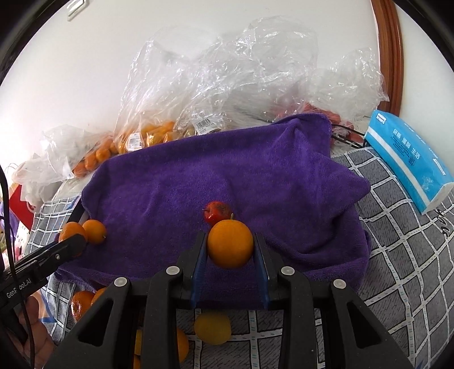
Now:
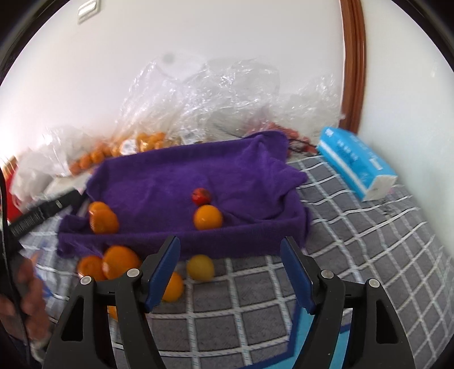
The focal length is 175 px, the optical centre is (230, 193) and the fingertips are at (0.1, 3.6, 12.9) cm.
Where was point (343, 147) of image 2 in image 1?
[401, 140]
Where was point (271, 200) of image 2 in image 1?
[317, 218]
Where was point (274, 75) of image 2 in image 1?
[309, 39]
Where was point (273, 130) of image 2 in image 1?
[311, 113]
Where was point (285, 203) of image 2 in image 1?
[338, 227]
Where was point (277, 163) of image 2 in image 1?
[324, 162]
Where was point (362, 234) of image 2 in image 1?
[422, 267]
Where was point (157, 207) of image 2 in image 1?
[160, 224]
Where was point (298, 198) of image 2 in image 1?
[357, 220]
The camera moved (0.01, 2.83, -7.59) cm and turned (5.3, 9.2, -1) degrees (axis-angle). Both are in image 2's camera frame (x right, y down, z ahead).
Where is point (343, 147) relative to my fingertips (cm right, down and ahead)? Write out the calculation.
Match in image 1: (401, 140)
Lens distortion: too large to triangulate
Depth: about 24.7 cm
Right of the camera: about 19.4 cm
Down from the camera: about -7.9 cm
From the fingertips = (right, down, depth) - fingertips = (19.4, -7.9, 24.7) - (0.1, 3.6, 12.9) = (19.3, -11.5, 11.8) cm
Between the fingers? no
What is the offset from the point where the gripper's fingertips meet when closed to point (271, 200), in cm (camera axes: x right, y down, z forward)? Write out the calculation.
Match in image 1: (317, 218)
Lens distortion: small
With the camera's turn undone = (317, 218) rotated by (-5.3, -9.2, 1) degrees = (285, 234)
Parallax in y = 234 - 200 = 34 px
Pixels from centre = 234 - 193 = 41 px
Depth = (focal length * move down - pixels from centre * move ahead) / parallax = (175 * 2.83 - 41 * (-7.59)) / 34 = (495.25 - (-311.19)) / 34 = 806.44 / 34 = 23.7 cm
Right of the camera = (x - centre x) * depth / focal length = (271 - 230) * 23.7 / 175 = 5.6 cm
Down from the camera = (y - centre y) * depth / focal length = (200 - 193) * 23.7 / 175 = 0.9 cm
From the fingertips = (right, down, depth) - fingertips = (5.6, 0.9, 23.7) - (0.1, 3.6, 12.9) = (5.5, -2.7, 10.8) cm
Between the fingers? no
